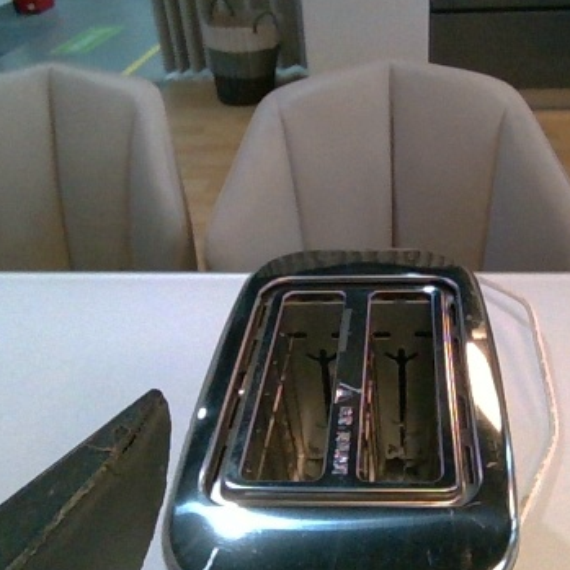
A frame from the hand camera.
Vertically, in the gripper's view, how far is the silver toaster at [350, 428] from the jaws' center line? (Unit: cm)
14.9cm down

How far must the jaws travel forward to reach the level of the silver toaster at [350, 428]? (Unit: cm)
approximately 15.4cm

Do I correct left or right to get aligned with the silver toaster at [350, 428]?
left

